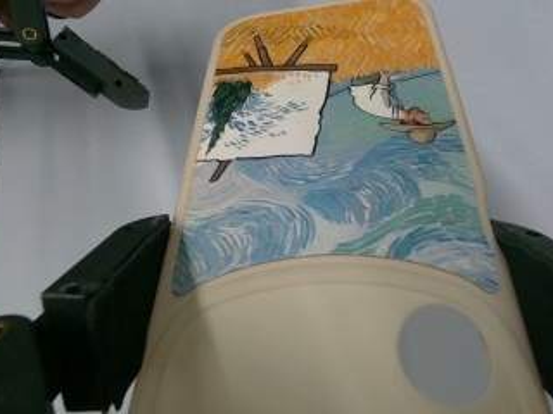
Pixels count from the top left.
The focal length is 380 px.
Question: How much is the distance from the point at 296,68 to the case at 327,199?
Answer: The distance of the point at 296,68 from the case at 327,199 is about 43 millimetres.

Question: How far away from the viewer does the case at 327,199 sit?
Answer: Measured from the camera, the case at 327,199 is 82 millimetres away.

Question: Who's closer to the camera, the point at 23,71 or the point at 296,68?
Answer: Of the point at 23,71 and the point at 296,68, the shallower in depth is the point at 296,68.

Question: In this picture, how far from the camera is the point at 223,50?
Answer: In camera coordinates, the point at 223,50 has a depth of 119 millimetres.

Question: Distance from the point at 111,188 to the point at 94,156?
Answer: The straight-line distance between the point at 94,156 and the point at 111,188 is 37 millimetres.

Question: the point at 94,156 further than 200 millimetres from cam
Write 1 for yes and 0 for no.
Answer: 1

Question: Of the point at 410,95 and the point at 111,188, which one is farther from the camera?
Answer: Of the point at 111,188 and the point at 410,95, the more remote from the camera is the point at 111,188.

Question: Looking at this photo, what's the depth of the point at 332,275?
Answer: The camera sees the point at 332,275 at a depth of 73 millimetres.

